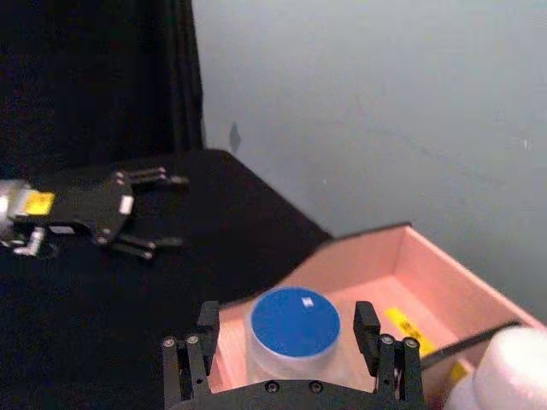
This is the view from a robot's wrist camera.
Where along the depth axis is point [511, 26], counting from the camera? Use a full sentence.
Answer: The scene depth at point [511, 26] is 248 mm.
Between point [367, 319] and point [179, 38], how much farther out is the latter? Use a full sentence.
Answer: Compared with point [367, 319], point [179, 38] is farther from the lens by 684 mm.
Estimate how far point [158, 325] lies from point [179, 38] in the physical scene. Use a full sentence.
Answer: The estimated distance from point [158, 325] to point [179, 38] is 725 mm.
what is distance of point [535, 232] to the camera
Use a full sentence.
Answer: The photo places point [535, 232] at a depth of 266 mm.
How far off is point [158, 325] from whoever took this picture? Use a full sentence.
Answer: Looking through the camera, point [158, 325] is about 365 mm away.
